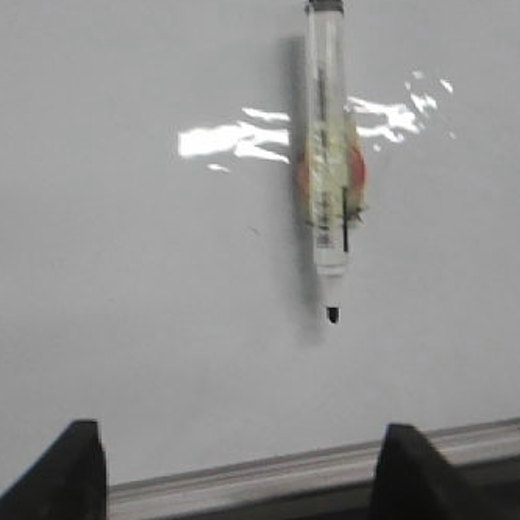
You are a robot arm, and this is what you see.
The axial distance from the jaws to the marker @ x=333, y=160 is 20.3 centimetres.
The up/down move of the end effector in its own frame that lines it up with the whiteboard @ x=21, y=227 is 2.8 centimetres down.
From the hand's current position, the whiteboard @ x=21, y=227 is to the left.
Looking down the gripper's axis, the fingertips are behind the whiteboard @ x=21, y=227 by 20.6 centimetres.
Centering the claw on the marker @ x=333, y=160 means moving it 3.9 centimetres right and 0.1 centimetres up.
